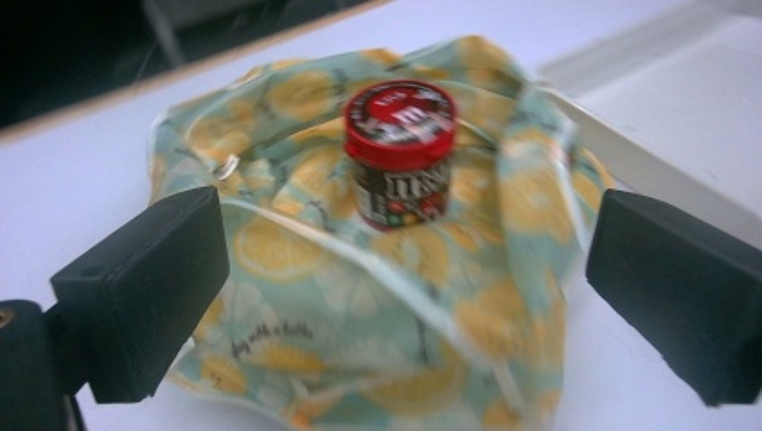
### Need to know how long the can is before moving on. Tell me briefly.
The actual length of the can is close to 84 mm.

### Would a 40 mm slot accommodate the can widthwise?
no

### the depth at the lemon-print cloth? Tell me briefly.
The range from the camera to the lemon-print cloth is 164 mm.

